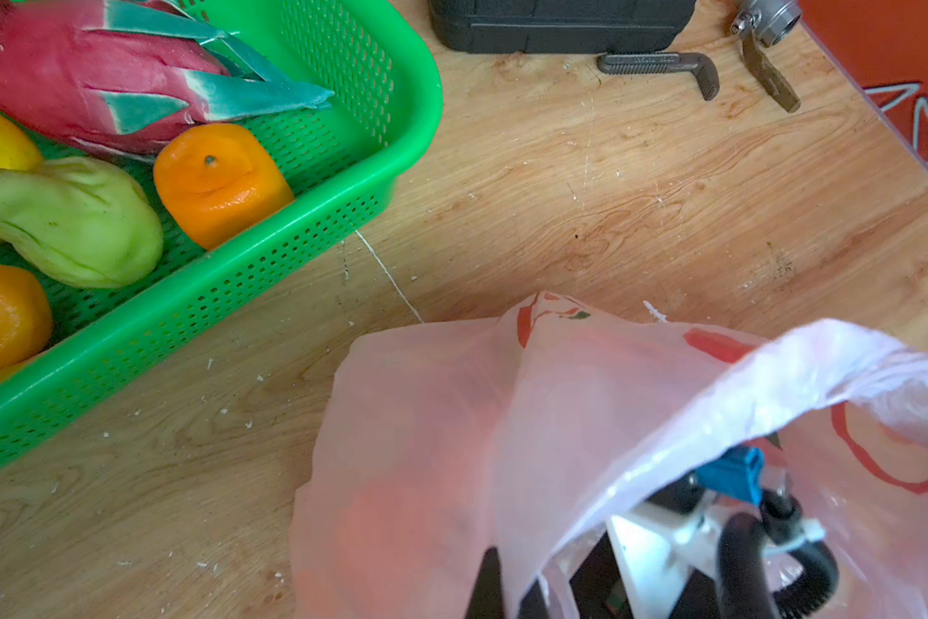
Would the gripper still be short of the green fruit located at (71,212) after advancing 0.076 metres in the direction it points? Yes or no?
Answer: yes
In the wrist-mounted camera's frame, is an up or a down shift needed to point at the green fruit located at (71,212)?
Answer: up
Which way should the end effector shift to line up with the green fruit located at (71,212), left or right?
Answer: left
